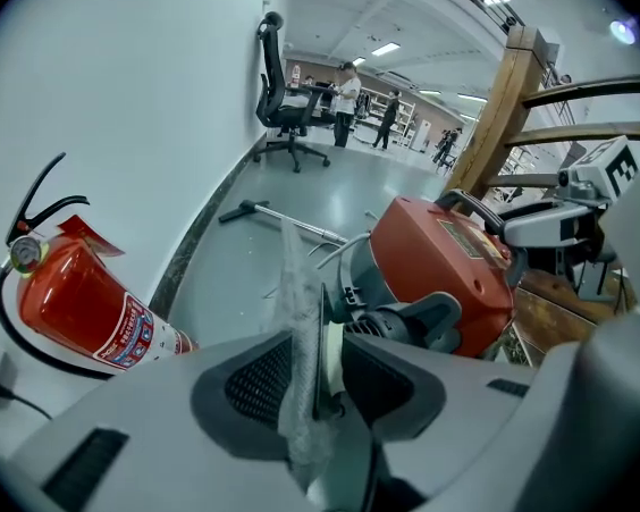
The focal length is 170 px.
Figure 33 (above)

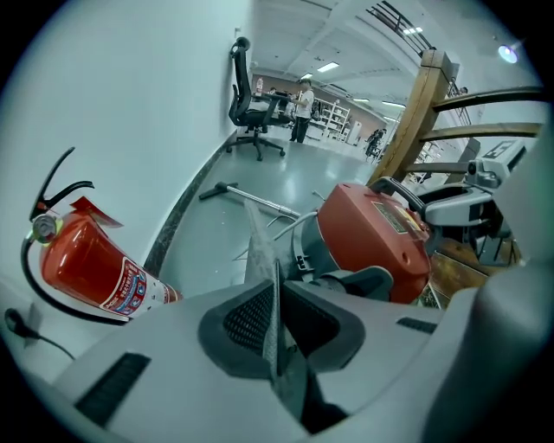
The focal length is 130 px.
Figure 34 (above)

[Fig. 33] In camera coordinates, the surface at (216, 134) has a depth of 23.9 in.
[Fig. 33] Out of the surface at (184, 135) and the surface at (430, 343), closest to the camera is the surface at (430, 343).
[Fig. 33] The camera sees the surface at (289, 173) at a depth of 48.1 in.
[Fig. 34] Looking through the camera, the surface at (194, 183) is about 27.0 in away.
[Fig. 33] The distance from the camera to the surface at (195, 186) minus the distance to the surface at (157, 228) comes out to 7.2 in.
